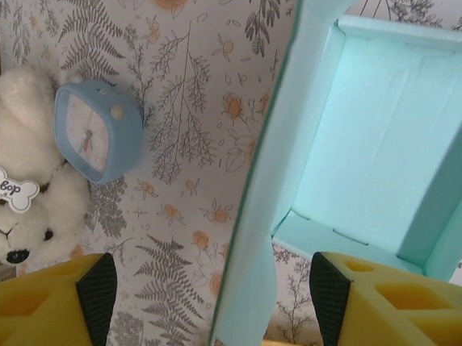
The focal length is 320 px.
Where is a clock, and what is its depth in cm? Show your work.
Pixel: (98, 120)
Edge pixels: (98, 80), (98, 183)
Size in the image = 183 - 80 = 103 px
Physical size ~ 10.1 cm
Depth = focal length * physical size / size in the image = 320 * 10.1 / 103 = 31.4 cm
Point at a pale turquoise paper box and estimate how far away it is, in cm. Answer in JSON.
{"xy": [354, 176], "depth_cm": 22.7}
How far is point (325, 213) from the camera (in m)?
0.244
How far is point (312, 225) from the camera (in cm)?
24.6
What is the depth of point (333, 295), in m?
0.078
